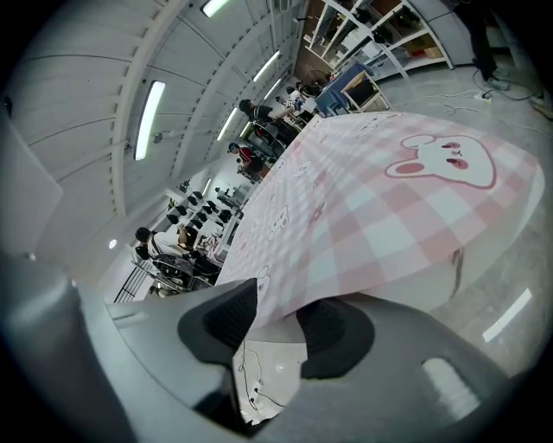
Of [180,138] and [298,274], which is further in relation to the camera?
[180,138]

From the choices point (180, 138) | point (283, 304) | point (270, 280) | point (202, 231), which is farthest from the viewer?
point (180, 138)

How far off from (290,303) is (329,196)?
0.14 meters

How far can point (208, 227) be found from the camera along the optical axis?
160.8 centimetres

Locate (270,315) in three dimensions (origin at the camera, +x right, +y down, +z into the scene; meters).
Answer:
(-0.007, 0.118, 0.134)

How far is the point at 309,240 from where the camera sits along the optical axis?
158mm

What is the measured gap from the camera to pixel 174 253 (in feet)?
3.43

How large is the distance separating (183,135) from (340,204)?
3.86m

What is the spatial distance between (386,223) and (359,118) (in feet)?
0.85

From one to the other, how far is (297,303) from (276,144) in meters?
1.84

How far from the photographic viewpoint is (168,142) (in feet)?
6.93

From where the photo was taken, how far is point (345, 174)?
166 millimetres

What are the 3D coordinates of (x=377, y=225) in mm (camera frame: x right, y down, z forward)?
(82, 7, 91)

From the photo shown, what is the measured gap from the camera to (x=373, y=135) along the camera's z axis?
146 mm

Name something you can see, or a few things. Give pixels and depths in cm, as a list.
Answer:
- cloth (371, 200): 10.7 cm

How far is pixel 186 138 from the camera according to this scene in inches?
101.33

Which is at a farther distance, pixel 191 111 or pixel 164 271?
pixel 191 111

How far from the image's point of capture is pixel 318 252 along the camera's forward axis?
0.14 m
